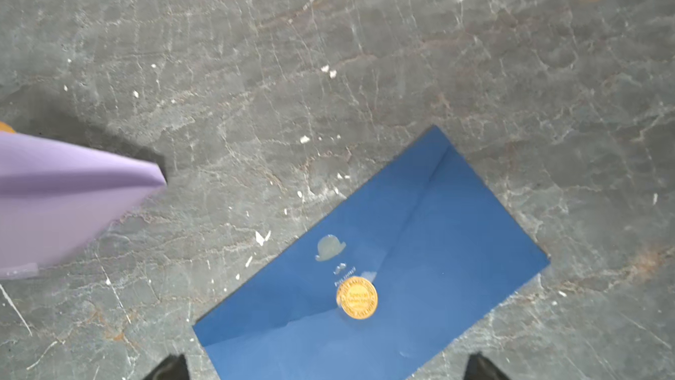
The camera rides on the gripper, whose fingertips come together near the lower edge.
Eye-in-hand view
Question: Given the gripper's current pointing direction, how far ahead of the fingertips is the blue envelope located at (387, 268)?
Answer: Along the gripper's pointing direction, the blue envelope located at (387, 268) lies ahead of the fingertips by 11.8 centimetres.

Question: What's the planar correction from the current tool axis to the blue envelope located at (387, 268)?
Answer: Aligning the claw with the blue envelope located at (387, 268) in the gripper frame takes 3.7 centimetres to the right and 6.5 centimetres down.

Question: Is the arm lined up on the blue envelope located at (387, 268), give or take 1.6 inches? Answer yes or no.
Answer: no

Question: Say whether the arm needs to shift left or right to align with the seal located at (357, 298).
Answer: To reach the seal located at (357, 298), the hand has to go right.

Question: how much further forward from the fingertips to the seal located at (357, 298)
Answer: For the fingertips to be even with the seal located at (357, 298), the arm must advance 10.8 centimetres.

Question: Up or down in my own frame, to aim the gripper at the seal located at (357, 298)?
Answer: In the gripper frame, the vertical direction toward the seal located at (357, 298) is down.

